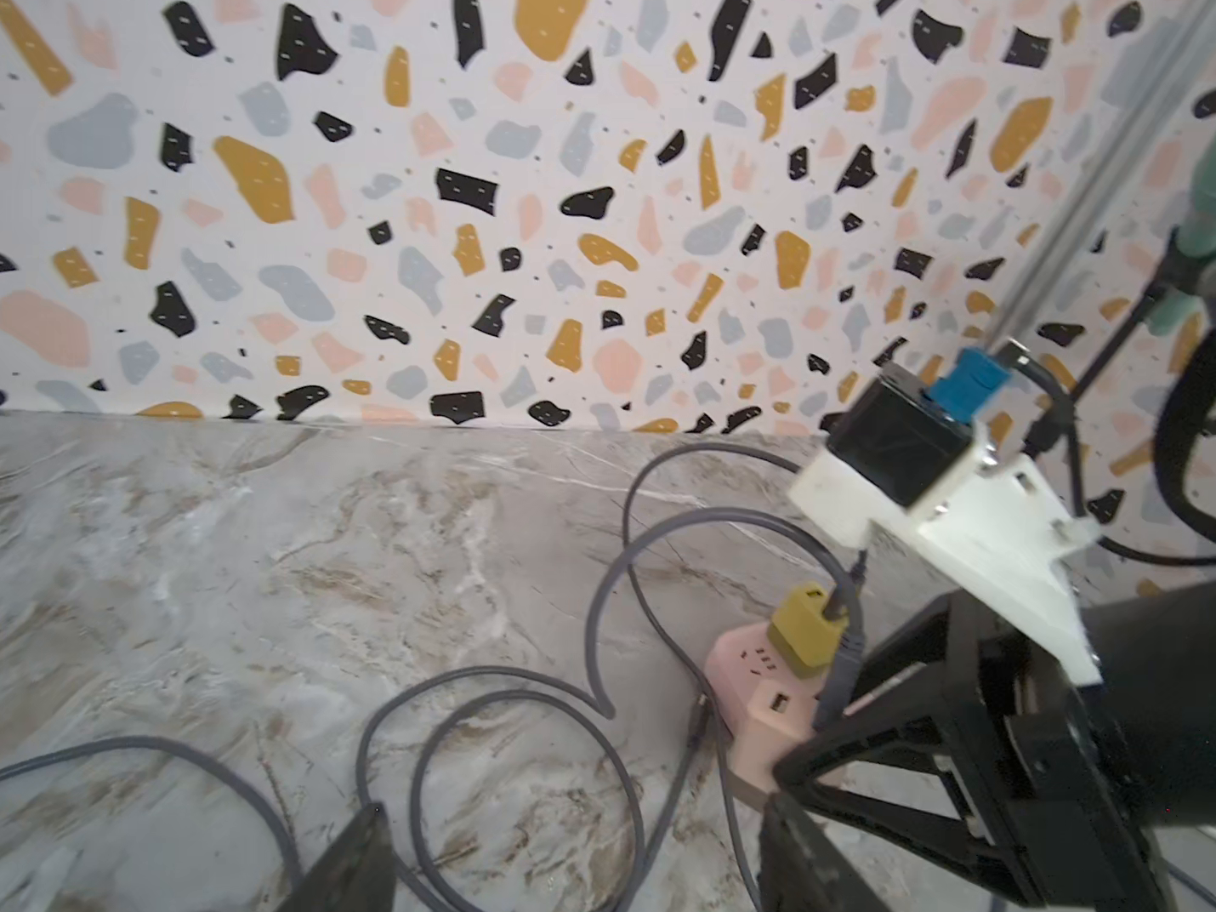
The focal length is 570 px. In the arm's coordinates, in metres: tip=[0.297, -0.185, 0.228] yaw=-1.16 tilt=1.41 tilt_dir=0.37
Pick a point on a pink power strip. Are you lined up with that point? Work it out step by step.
Pink power strip: at (739, 671)
Going straight down, the gripper lands: below the picture
Offset right in the picture ≈ 0.151 m
Offset up in the picture ≈ 0.194 m
Picture right, in the arm's axes = (cos(yaw), sin(yaw)) = (cos(-1.16), sin(-1.16)) = (0.399, -0.917)
Picture up, in the arm's axes = (-sin(yaw), cos(yaw)) = (0.917, 0.399)
Move = offset right * picture right + offset up * picture up = 0.151 * (0.399, -0.917) + 0.194 * (0.917, 0.399) = (0.238, -0.061) m
Goal = tip + move = (0.297, -0.185) + (0.238, -0.061) = (0.535, -0.246) m
Length of the move = sqrt(0.238^2 + (-0.061)^2) = 0.246 m
Lined up (within 0.02 m)? 0.246 >= 0.02, so no
